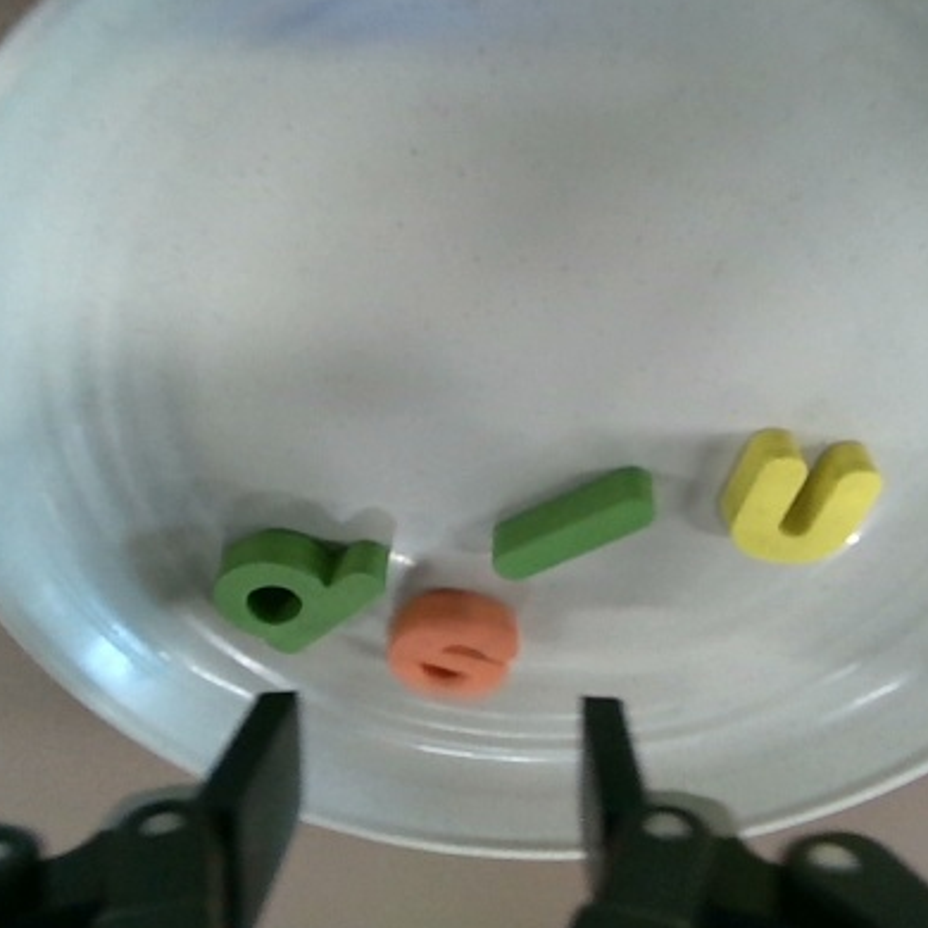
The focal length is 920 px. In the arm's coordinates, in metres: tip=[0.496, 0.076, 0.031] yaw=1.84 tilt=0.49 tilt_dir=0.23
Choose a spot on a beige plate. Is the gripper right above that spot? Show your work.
Beige plate: pixel (572, 72)
Spot straight below the gripper: (452, 642)
Error right in the image ≈ 0.021 m
Error up in the image ≈ 0.108 m
Image right, in the arm's axes = (cos(yaw), sin(yaw)) = (cos(1.84), sin(1.84)) = (-0.266, 0.964)
Image up, in the arm's axes = (-sin(yaw), cos(yaw)) = (-0.964, -0.266)
Move = error right × image right + error up × image up = 0.021 × (-0.266, 0.964) + 0.108 × (-0.964, -0.266) = (-0.110, -0.008) m
New position = tip + move = (0.496, 0.076) + (-0.110, -0.008) = (0.386, 0.068) m
Length of the move = √((-0.110)² + (-0.008)²) = 0.110 m
Lined up (within 0.02 m)? 0.110 ≥ 0.02, so no
